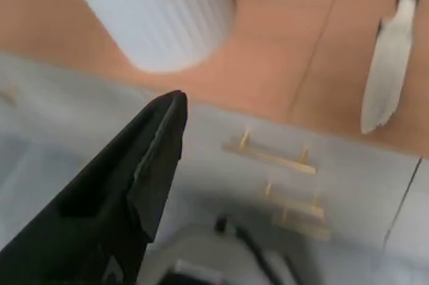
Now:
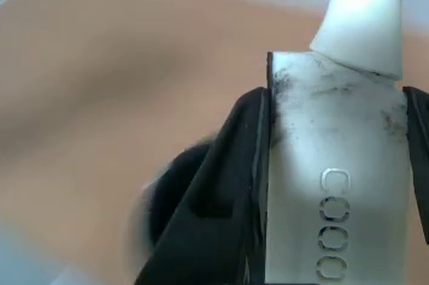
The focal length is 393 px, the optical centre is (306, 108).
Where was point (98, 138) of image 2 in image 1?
out of view
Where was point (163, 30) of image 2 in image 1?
out of view
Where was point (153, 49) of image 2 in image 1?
out of view
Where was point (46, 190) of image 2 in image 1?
out of view
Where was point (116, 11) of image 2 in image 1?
out of view
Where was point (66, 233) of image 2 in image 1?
out of view
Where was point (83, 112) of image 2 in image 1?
out of view
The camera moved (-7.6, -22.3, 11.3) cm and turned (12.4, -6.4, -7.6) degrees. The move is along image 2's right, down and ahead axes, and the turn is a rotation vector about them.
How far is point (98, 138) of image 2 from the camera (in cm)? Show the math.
In image 1: out of view, so can't triangulate
Depth: about 63.0 cm
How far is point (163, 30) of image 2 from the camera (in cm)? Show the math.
In image 1: out of view, so can't triangulate
Depth: about 80.4 cm
